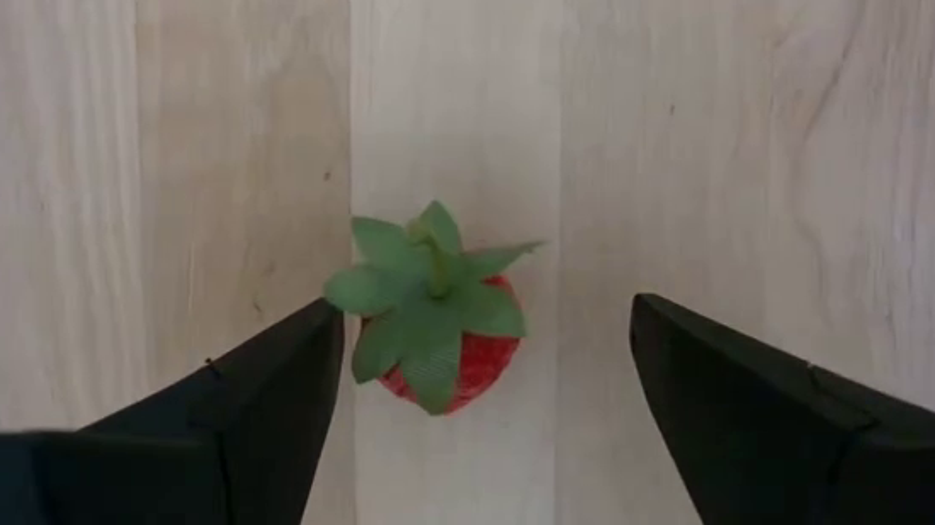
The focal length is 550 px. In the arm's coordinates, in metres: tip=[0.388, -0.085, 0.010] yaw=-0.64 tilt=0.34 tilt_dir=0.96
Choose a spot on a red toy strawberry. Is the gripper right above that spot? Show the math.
Red toy strawberry: pixel (439, 320)
Where the gripper would land: (485, 316)
Offset right in the image: about -0.008 m
Offset up in the image: about 0.000 m
Image right, in the arm's axes = (cos(yaw), sin(yaw)) = (cos(-0.64), sin(-0.64)) = (0.802, -0.597)
Image up, in the arm's axes = (-sin(yaw), cos(yaw)) = (0.597, 0.802)
Move = offset right * image right + offset up * image up = -0.008 * (0.802, -0.597) + 0.000 * (0.597, 0.802) = (-0.006, 0.005) m
Goal = tip + move = (0.388, -0.085) + (-0.006, 0.005) = (0.382, -0.080) m
Distance to move = sqrt((-0.006)^2 + 0.005^2) = 0.008 m
Lined up (within 0.02 m)? 0.008 < 0.02, so yes
